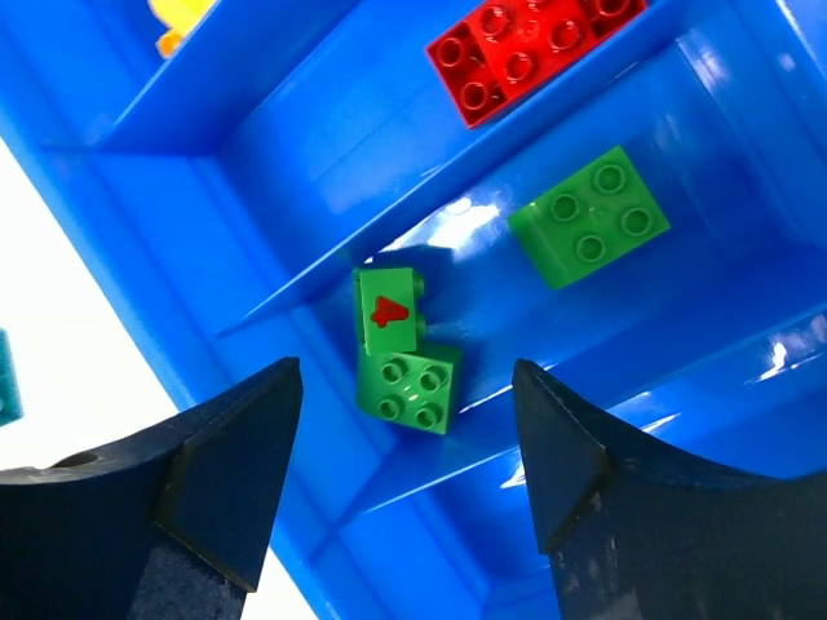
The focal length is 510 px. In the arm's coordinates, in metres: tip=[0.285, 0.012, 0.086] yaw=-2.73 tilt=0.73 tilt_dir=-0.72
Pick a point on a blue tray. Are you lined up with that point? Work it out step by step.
Blue tray: pixel (220, 180)
Going straight down, the gripper lands at: (469, 319)
Error right in the picture ≈ -0.117 m
Error up in the picture ≈ 0.055 m
Picture right, in the arm's axes = (cos(yaw), sin(yaw)) = (cos(-2.73), sin(-2.73)) = (-0.916, -0.400)
Picture up, in the arm's axes = (-sin(yaw), cos(yaw)) = (0.400, -0.916)
Move = error right · picture right + error up · picture up = -0.117 · (-0.916, -0.400) + 0.055 · (0.400, -0.916) = (0.129, -0.004) m
Goal = tip + move = (0.285, 0.012) + (0.129, -0.004) = (0.414, 0.008) m
Length of the move = √(0.129² + (-0.004)²) = 0.129 m
Lined up (within 0.02 m)? 0.129 ≥ 0.02, so no
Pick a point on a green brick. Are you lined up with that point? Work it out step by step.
Green brick: pixel (601, 213)
Going straight down, the gripper lands at: (469, 319)
Error right in the picture ≈ 0.050 m
Error up in the picture ≈ 0.044 m
Picture right, in the arm's axes = (cos(yaw), sin(yaw)) = (cos(-2.73), sin(-2.73)) = (-0.916, -0.400)
Picture up, in the arm's axes = (-sin(yaw), cos(yaw)) = (0.400, -0.916)
Move = error right · picture right + error up · picture up = 0.050 · (-0.916, -0.400) + 0.044 · (0.400, -0.916) = (-0.028, -0.060) m
Goal = tip + move = (0.285, 0.012) + (-0.028, -0.060) = (0.257, -0.048) m
Length of the move = √((-0.028)² + (-0.060)²) = 0.066 m
Lined up (within 0.02 m)? 0.066 ≥ 0.02, so no
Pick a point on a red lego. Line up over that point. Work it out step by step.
Red lego: pixel (509, 45)
Going straight down, the gripper lands at: (469, 319)
Error right in the picture ≈ 0.018 m
Error up in the picture ≈ 0.097 m
Picture right, in the arm's axes = (cos(yaw), sin(yaw)) = (cos(-2.73), sin(-2.73)) = (-0.916, -0.400)
Picture up, in the arm's axes = (-sin(yaw), cos(yaw)) = (0.400, -0.916)
Move = error right · picture right + error up · picture up = 0.018 · (-0.916, -0.400) + 0.097 · (0.400, -0.916) = (0.022, -0.096) m
Goal = tip + move = (0.285, 0.012) + (0.022, -0.096) = (0.307, -0.084) m
Length of the move = √(0.022² + (-0.096)²) = 0.098 m
Lined up already (within 0.02 m)? 0.098 ≥ 0.02, so no
